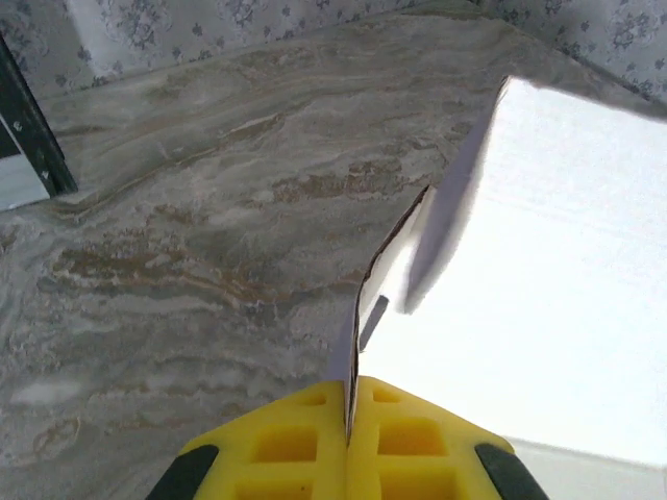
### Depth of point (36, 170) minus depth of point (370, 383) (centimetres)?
The extra depth of point (36, 170) over point (370, 383) is 19 cm.

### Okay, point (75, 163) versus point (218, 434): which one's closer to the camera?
In the depth comparison of point (75, 163) and point (218, 434), the closer one is point (218, 434).

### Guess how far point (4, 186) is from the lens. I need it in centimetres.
In camera coordinates, point (4, 186) has a depth of 27 cm.

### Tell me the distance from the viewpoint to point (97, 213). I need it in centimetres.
The distance between the lens and point (97, 213) is 29 cm.

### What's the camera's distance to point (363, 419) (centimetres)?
Relative to the camera, point (363, 419) sits at a depth of 7 cm.

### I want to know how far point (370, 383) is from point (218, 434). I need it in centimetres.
As the crow flies, point (370, 383) to point (218, 434) is 3 cm.

